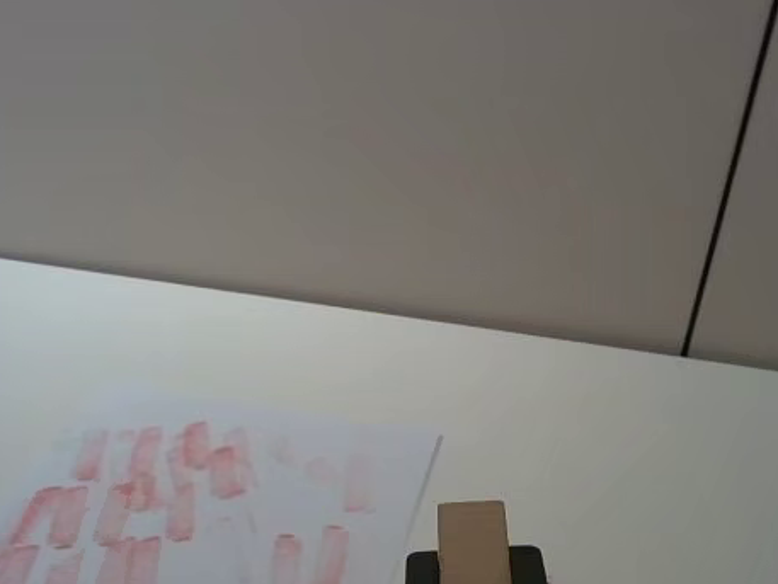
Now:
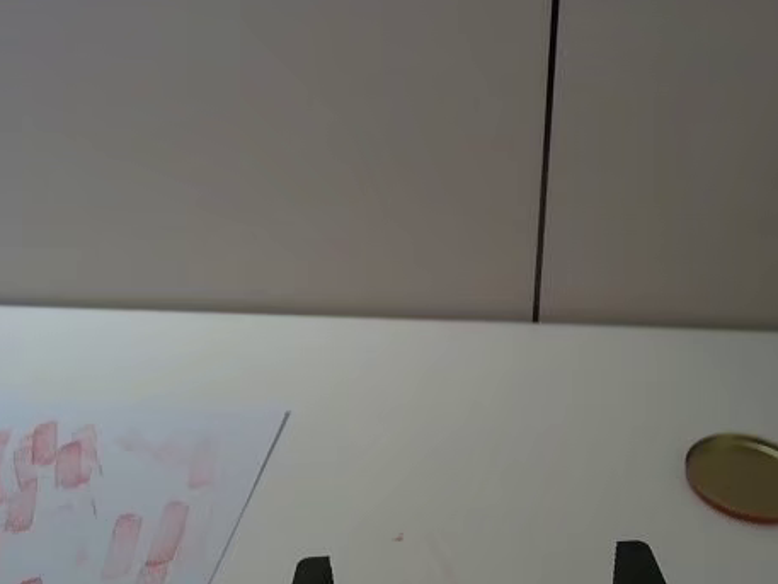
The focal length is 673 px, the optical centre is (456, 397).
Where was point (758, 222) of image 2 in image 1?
out of view
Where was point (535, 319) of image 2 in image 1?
[685, 351]
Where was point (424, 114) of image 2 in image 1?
[610, 135]
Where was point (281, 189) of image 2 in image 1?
[443, 198]
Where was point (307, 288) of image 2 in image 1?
[451, 299]
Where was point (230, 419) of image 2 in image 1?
[381, 438]
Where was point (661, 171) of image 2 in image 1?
out of view
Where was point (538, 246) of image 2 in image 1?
[704, 280]
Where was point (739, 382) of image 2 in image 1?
out of view
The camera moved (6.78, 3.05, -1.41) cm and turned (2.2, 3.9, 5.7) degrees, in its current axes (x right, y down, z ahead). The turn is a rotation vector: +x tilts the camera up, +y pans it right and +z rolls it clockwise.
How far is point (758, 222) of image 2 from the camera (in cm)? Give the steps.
In image 1: out of view, so can't triangulate
Depth: about 44.2 cm
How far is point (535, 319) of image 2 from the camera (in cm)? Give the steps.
In image 1: (685, 351)
Lens distortion: small
With the camera's turn undone = (685, 351) rotated by (-2.2, -3.9, -5.7) degrees = (630, 358)
Parallax in x = 630 - 535 = 95 px
Pixels from centre = 630 - 456 = 174 px
Depth = (focal length * move right - pixels from centre * move ahead) / parallax = (673 * 6.78 - 174 * (-1.41)) / 95 = (4562.94 - (-245.34)) / 95 = 4808.28 / 95 = 50.6 cm
